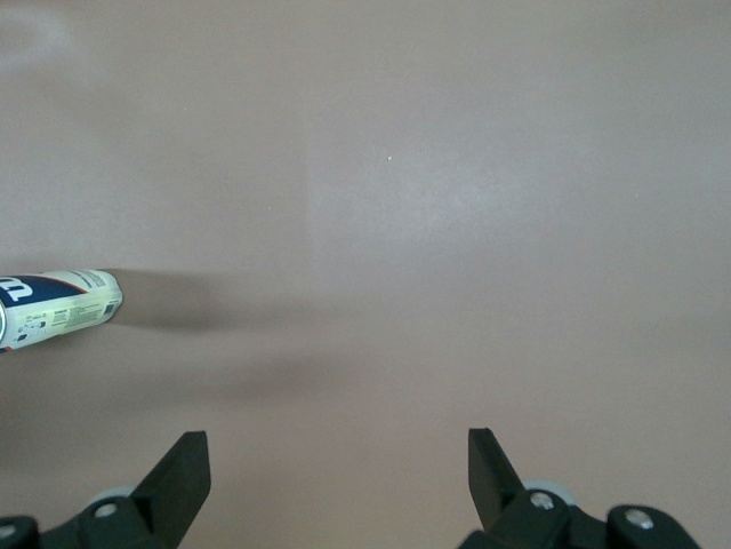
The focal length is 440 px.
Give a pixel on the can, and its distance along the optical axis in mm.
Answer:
[57,305], 466 mm

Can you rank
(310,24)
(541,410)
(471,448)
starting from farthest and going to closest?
(541,410), (310,24), (471,448)

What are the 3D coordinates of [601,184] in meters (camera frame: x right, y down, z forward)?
(0.315, -0.124, 0.593)

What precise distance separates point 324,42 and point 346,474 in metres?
0.584

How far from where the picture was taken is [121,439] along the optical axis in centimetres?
60.8

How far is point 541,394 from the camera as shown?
0.611m

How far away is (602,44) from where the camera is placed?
0.581 meters

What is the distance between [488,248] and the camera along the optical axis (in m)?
0.597

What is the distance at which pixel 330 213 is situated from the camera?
591 millimetres

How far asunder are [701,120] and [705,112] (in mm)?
11

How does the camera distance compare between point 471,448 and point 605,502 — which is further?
point 605,502

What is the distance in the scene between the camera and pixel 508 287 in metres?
0.601

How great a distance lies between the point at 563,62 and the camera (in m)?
0.582

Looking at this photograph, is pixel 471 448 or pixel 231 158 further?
pixel 231 158

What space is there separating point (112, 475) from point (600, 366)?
0.696m

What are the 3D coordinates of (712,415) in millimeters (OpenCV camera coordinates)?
(484, 196, 617)

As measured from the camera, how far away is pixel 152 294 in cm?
59.5

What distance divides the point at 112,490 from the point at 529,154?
0.736 metres
